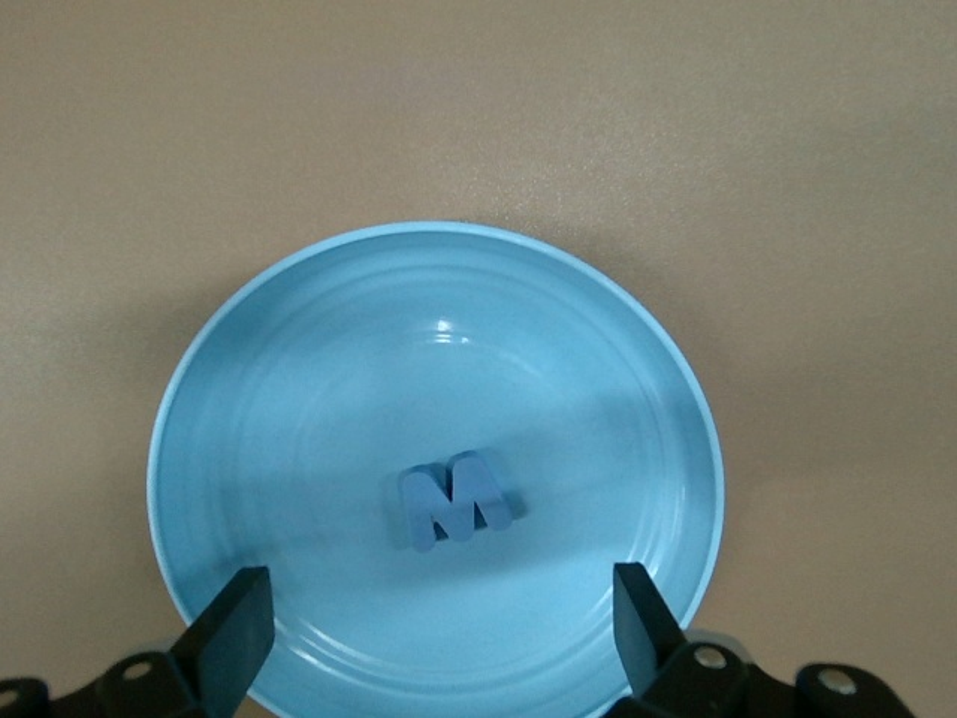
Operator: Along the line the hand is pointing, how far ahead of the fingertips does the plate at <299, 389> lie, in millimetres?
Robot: 51 millimetres.
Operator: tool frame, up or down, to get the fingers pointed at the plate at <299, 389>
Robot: Up.
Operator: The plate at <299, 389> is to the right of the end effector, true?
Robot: No
